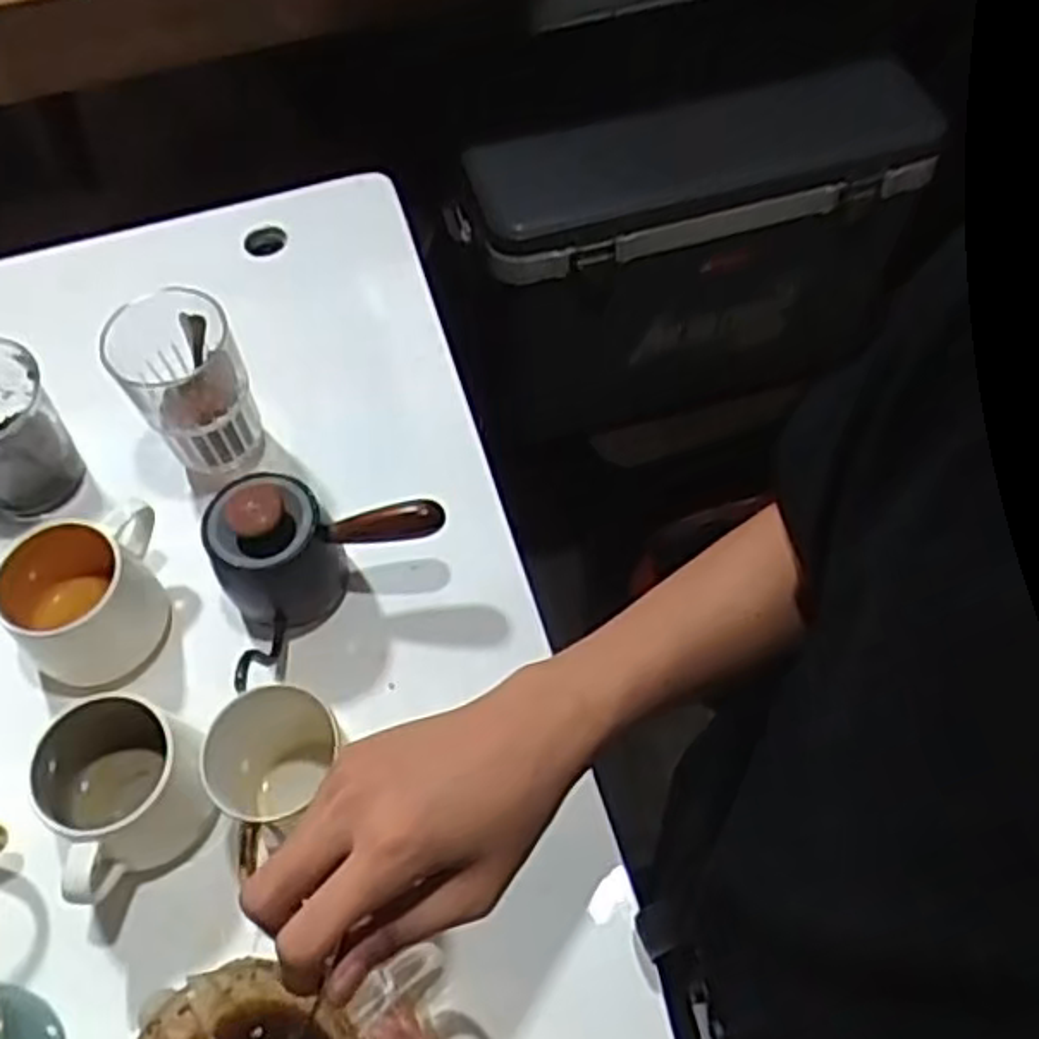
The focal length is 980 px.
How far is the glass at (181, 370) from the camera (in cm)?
65.1
